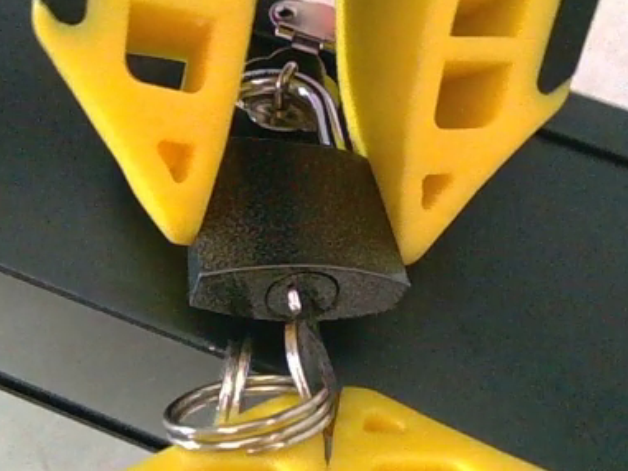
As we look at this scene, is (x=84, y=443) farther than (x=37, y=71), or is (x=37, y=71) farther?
(x=84, y=443)

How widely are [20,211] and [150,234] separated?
2.4 cm

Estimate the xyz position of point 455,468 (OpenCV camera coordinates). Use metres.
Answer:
(0.015, 0.025, 0.072)

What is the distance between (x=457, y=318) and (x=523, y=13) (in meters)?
0.05

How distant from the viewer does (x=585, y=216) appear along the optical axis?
5.11 inches

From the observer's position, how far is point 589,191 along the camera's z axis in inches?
5.23

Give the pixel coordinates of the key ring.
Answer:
(251, 409)

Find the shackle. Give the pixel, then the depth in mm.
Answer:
(292, 102), 124 mm

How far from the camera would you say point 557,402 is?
0.366ft

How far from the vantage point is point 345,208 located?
0.10m

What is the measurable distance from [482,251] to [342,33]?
49mm

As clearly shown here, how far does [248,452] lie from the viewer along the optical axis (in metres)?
0.08

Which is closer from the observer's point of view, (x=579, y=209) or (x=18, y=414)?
(x=579, y=209)

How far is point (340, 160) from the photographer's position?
101mm

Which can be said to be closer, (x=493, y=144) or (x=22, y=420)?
(x=493, y=144)

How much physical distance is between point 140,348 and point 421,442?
0.06m

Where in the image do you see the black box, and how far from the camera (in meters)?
(622,280), 0.124 meters

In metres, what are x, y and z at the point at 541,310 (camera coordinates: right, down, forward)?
(0.041, 0.014, 0.119)

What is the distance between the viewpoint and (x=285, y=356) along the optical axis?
10.4 centimetres

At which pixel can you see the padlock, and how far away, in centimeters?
(289, 228), 9.2 centimeters

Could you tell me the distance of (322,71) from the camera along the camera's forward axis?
132 mm
